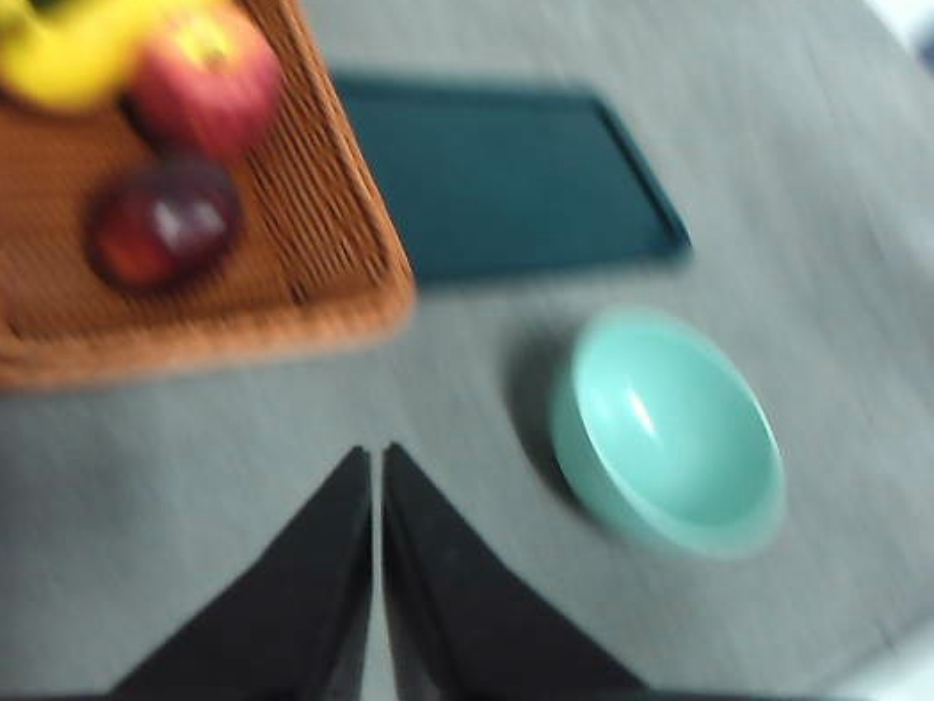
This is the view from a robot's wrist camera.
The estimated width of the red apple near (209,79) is 7.0 cm.
